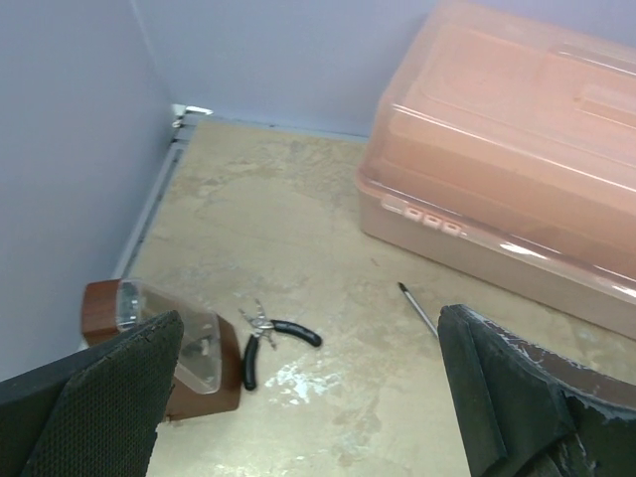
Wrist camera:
Q: The distance from the gripper fingertips to the brown wooden metronome at <123, 302> is what? Round it.
A: About 19 cm
Q: Would you say the pliers at <263, 325> is less than 80 cm from the gripper's fingertips? Return a boolean.
A: True
